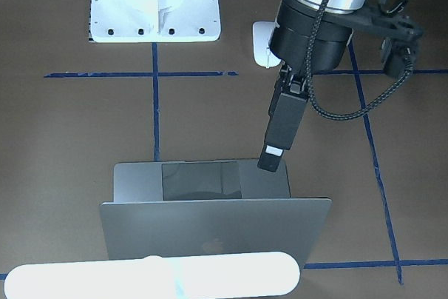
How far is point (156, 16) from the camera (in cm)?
100.5
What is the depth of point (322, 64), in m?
0.490
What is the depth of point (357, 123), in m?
0.972
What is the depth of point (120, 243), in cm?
71.9
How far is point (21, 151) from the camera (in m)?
0.917
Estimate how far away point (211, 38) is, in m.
1.030
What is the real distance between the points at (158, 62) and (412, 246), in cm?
58.3
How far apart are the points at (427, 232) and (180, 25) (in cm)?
61.5
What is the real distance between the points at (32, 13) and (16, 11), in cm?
3.4
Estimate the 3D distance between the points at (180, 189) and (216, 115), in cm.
17.6
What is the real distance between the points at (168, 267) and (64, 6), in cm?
79.6
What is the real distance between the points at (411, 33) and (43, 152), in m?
0.651
